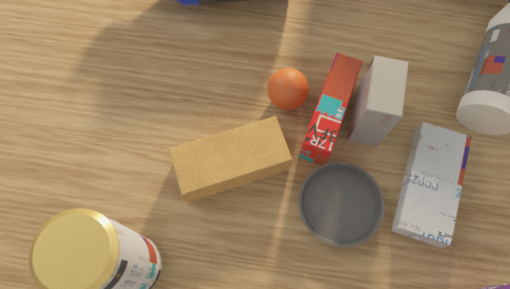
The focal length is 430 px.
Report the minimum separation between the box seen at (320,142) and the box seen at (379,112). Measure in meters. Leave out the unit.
0.006
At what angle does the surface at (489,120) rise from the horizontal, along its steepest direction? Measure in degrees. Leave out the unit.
90
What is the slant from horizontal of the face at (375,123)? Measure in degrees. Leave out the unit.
90
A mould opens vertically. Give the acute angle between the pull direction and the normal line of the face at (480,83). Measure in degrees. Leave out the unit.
49
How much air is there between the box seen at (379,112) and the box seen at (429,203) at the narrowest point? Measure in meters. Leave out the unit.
0.031
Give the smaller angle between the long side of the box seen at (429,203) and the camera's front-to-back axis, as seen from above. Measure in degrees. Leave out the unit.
19
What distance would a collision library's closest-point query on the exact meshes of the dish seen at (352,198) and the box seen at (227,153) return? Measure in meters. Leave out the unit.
0.018
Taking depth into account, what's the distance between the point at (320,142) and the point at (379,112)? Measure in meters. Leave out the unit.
0.056
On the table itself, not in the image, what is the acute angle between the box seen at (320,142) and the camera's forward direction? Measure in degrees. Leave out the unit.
21
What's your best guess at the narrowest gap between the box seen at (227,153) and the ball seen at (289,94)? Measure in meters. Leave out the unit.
0.016
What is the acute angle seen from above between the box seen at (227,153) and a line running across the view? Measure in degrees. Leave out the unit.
18
